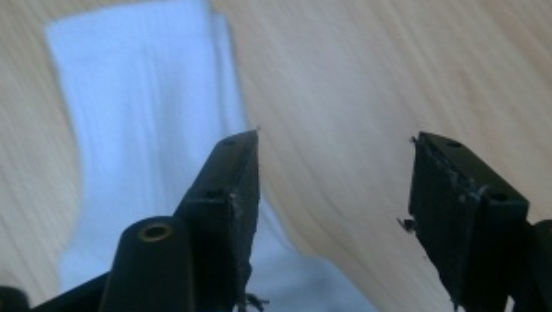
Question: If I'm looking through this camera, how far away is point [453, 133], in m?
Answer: Approx. 0.194 metres

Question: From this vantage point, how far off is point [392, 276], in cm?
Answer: Approx. 17.4 centimetres

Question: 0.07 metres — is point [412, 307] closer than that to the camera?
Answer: No

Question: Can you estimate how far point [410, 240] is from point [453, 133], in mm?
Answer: Approx. 58 millimetres

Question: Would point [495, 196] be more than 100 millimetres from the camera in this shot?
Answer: No

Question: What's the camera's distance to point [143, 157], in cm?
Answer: Approx. 17.8 centimetres

